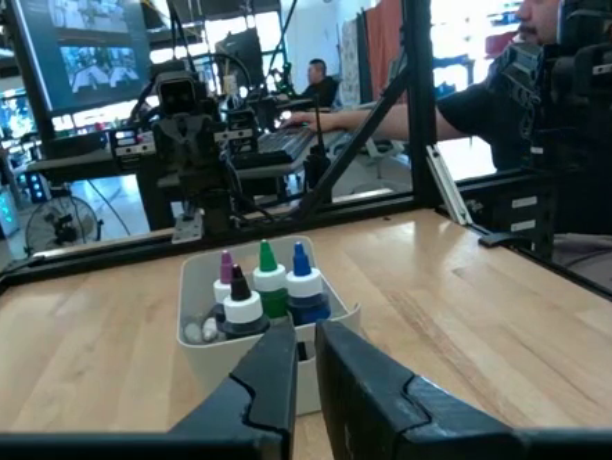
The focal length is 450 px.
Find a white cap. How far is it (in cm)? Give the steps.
Position in the image: (305, 286)
Opposite edges: (287, 282), (321, 282)
Size in the image = 321 - 287 = 34 px
Actual size: about 2.6 cm
Distance from the camera = focal length * actual size / size in the image = 450 * 2.6 / 34 = 34.4 cm
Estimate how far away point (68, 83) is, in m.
1.220
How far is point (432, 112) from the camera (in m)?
0.729
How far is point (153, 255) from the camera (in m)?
0.747
